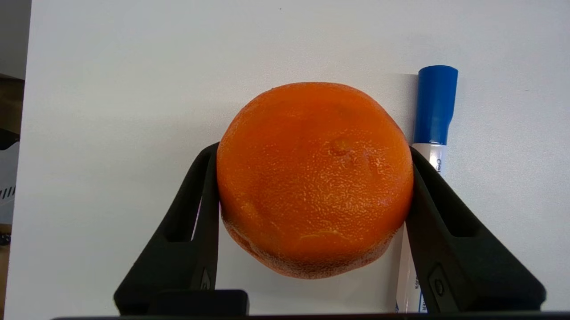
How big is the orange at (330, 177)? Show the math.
Actual size ≈ 6.3 cm
Edges: (219, 191), (412, 168)
Size in the image = √((412 − 219)² + (191 − 168)²) = 194 px
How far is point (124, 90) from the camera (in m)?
0.171
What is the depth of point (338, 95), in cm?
9.4
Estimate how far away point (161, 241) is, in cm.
7.7
